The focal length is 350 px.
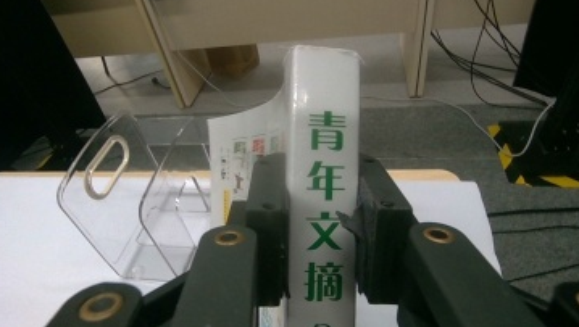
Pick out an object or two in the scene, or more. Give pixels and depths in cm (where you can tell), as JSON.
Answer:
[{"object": "clear acrylic file holder", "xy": [134, 197]}, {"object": "white magazine", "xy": [329, 163], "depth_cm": 9.1}]

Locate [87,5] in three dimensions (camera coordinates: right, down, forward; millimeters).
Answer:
(-909, -713, 1537)

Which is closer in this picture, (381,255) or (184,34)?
(381,255)

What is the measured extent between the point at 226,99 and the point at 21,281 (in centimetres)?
152.9

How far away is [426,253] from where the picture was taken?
0.065m

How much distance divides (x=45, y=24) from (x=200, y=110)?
2.451 feet

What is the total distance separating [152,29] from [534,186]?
5.442 ft

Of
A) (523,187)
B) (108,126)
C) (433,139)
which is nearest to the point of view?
(108,126)

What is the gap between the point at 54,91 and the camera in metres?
1.444

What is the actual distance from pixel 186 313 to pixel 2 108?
188.4 cm

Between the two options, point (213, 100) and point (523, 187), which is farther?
point (213, 100)

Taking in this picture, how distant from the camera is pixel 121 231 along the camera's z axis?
0.398 metres

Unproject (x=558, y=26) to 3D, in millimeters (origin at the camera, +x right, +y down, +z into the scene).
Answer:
(846, -432, 1104)

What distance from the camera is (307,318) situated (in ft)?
0.293

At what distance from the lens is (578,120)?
3.903 feet

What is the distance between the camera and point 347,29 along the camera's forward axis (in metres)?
1.479

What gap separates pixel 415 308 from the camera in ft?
0.233

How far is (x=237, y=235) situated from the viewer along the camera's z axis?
0.231 ft
